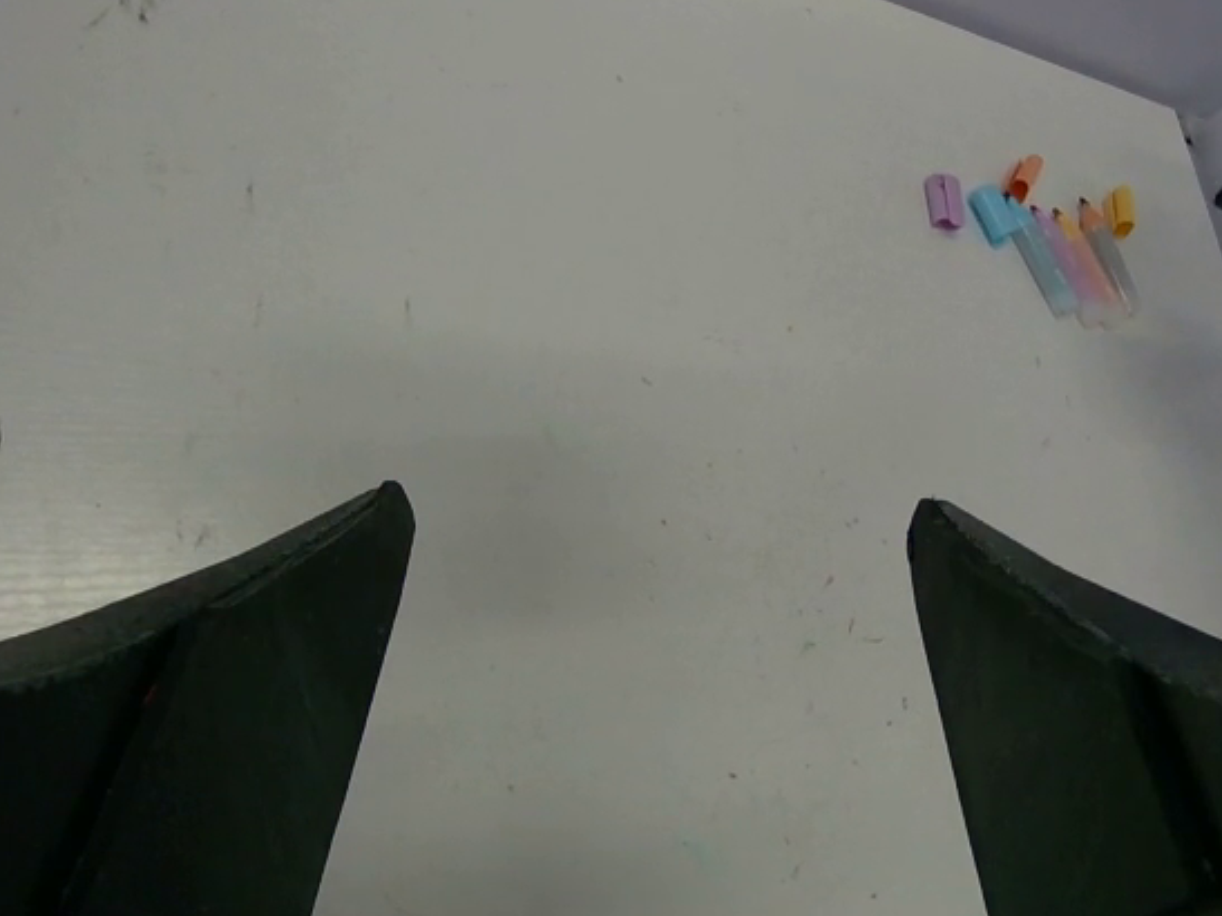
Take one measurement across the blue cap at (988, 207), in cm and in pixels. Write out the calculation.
Physical span ≈ 4.2 cm
Opposite edges: (977, 188), (1007, 238)
Span in the image = √((1007 − 977)² + (238 − 188)²) = 58 px
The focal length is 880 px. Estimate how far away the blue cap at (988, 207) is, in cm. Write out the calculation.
Distance = focal length × physical span ÷ span in the image = 880 × 4.2 ÷ 58 = 63.7 cm
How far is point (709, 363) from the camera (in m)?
0.490
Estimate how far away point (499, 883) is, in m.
0.358
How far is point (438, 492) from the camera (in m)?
0.396
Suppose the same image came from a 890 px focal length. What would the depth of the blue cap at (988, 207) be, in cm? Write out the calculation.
Distance = focal length × physical span ÷ span in the image = 890 × 4.2 ÷ 58 = 64.4 cm
